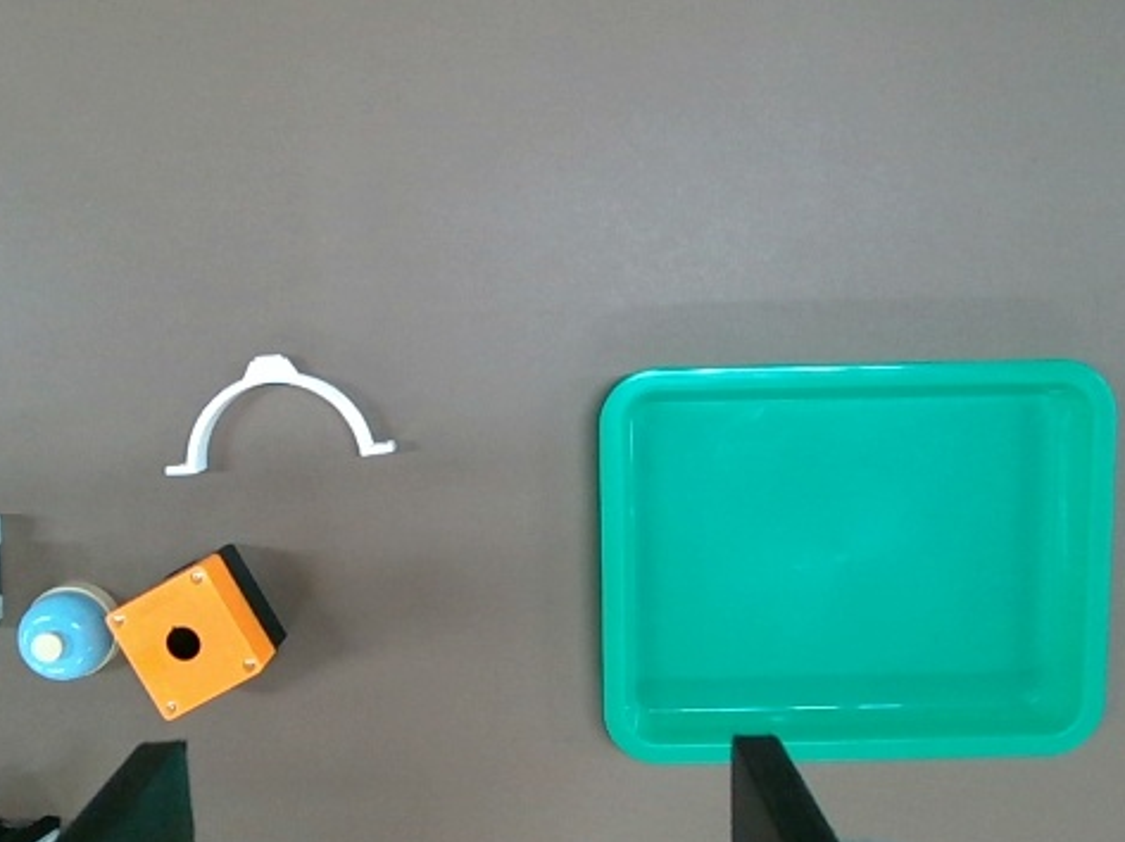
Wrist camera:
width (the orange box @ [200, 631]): 8.9 centimeters.
